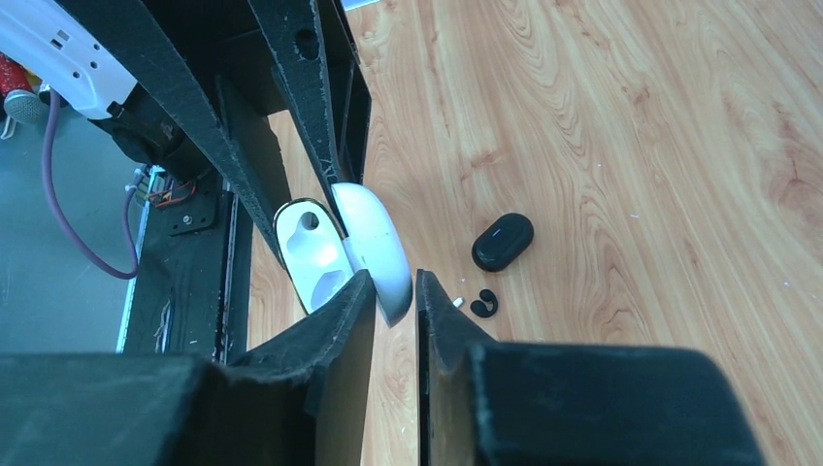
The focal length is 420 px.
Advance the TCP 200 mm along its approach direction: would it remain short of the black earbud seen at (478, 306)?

No.

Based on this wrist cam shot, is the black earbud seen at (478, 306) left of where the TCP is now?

No.

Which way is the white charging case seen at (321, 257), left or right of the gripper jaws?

Left.

